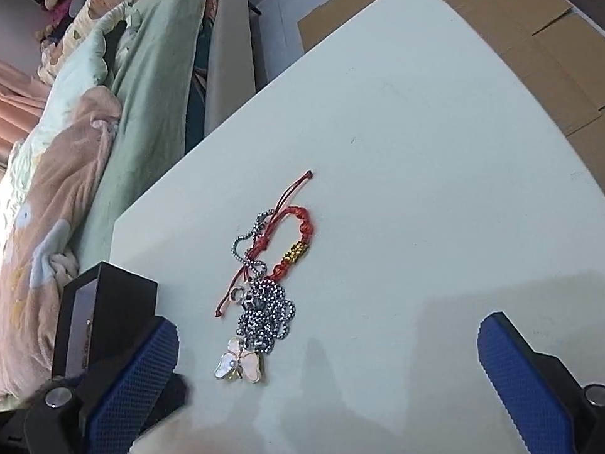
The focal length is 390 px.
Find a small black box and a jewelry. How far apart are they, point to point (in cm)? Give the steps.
Small black box: at (107, 304), depth ≈ 27.4 cm
Jewelry: at (264, 321), depth ≈ 22.8 cm
Difference in the image plane ≈ 14.2 cm
Depth difference = 27.4 - 22.8 = 4.6 cm
Distance = √(difference in the image plane² + depth difference²) = √(14.2² + 4.6²) = 14.9 cm
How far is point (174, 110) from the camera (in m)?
0.701
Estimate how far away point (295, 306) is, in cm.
22.0
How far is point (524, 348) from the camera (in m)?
0.084
